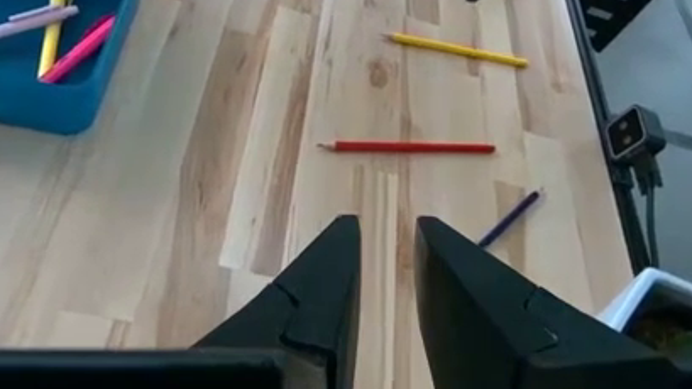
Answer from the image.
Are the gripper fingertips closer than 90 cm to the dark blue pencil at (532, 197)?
yep

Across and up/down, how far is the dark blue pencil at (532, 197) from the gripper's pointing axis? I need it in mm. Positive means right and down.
(161, 160)

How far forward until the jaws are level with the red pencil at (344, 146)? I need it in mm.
348

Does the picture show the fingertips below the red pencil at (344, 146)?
yep

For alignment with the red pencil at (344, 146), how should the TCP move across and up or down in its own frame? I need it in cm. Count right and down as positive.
(-1.2, 10.4)

